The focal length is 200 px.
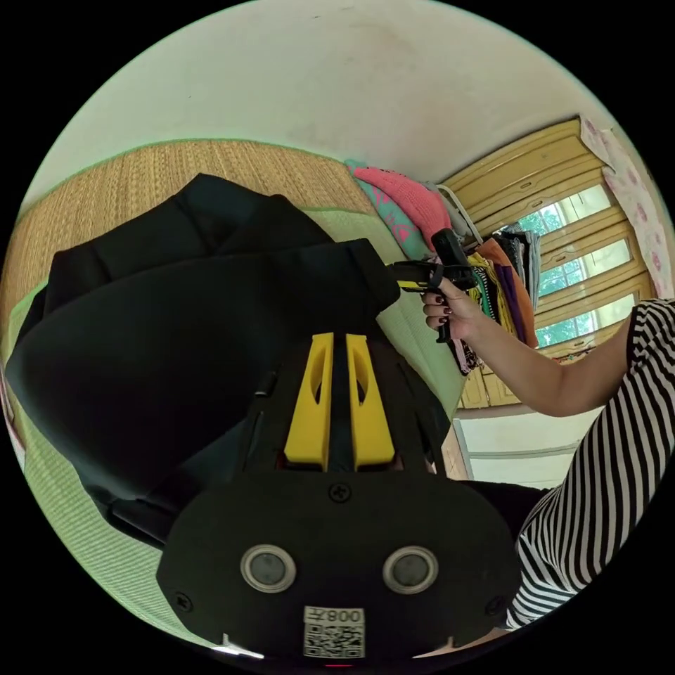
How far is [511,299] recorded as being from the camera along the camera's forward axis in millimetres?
501

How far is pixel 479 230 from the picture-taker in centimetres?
100.8

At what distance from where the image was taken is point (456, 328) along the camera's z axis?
11.59 inches

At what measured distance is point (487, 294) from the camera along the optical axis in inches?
21.33

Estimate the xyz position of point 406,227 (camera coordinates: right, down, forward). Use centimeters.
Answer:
(23.5, -40.7, 60.2)

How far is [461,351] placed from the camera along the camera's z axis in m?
0.649

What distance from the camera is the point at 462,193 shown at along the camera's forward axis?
0.975 metres

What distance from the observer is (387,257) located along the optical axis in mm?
547

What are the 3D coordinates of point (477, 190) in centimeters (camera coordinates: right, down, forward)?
(92.8, -103.2, 89.7)

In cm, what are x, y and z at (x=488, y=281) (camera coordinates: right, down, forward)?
(49.6, -20.8, 53.3)

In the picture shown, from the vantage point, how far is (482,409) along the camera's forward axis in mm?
1593

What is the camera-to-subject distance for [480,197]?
35.54 inches
